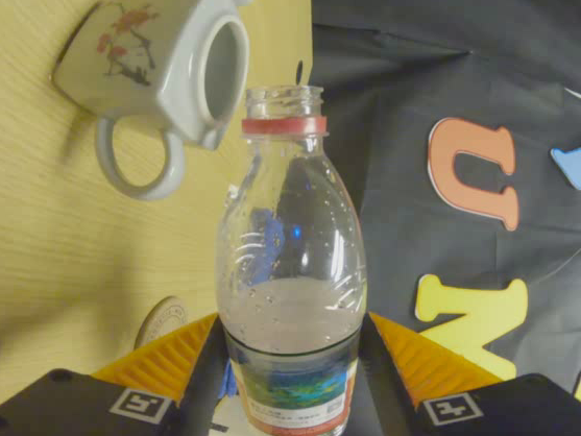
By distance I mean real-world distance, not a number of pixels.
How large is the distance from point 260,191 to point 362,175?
2.205 ft

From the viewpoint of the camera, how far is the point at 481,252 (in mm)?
699

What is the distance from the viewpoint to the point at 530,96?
905mm

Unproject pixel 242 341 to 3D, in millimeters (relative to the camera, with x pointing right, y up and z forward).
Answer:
(-17, -51, 112)

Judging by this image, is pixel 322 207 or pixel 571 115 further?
pixel 571 115

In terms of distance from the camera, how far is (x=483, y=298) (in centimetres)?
65.6

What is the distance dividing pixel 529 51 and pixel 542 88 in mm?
203

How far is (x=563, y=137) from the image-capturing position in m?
0.866

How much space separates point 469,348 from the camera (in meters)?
0.609

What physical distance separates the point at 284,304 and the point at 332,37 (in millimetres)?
1078

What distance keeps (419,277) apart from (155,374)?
0.663m

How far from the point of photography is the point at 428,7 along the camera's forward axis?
0.756 m

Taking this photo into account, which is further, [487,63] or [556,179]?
[487,63]

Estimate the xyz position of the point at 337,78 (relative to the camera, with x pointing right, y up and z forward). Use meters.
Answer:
(0.135, 0.451, 0.874)

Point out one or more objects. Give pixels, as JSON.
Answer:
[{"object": "water bottle", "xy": [290, 279]}]

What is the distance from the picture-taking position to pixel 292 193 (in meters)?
0.104

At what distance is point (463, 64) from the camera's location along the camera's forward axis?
0.908m
